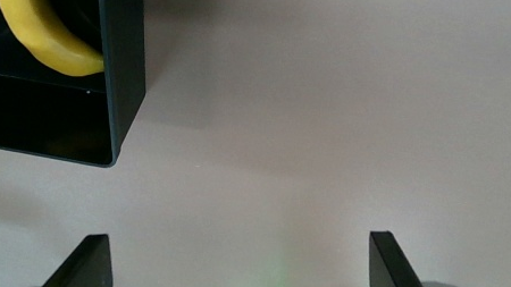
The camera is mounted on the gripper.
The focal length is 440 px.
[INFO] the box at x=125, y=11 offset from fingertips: left by 10.8 centimetres / up by 9.4 centimetres / forward by 21.8 centimetres
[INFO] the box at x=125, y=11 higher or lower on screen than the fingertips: higher
